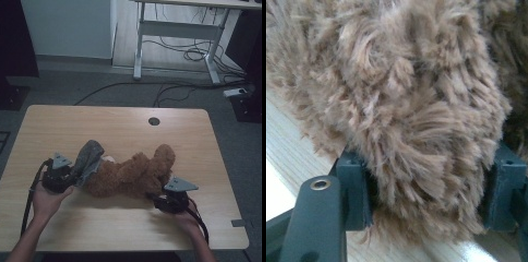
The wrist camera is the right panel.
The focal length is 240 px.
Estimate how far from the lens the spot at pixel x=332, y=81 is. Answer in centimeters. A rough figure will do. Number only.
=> 8
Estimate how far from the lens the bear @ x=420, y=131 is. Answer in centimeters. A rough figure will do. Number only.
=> 7
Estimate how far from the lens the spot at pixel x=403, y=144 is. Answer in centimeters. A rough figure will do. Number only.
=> 7
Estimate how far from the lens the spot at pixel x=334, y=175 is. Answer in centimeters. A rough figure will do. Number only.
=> 8
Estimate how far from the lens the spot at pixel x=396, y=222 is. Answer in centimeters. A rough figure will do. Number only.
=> 8
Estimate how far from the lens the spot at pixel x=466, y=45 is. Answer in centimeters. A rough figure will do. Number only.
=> 7
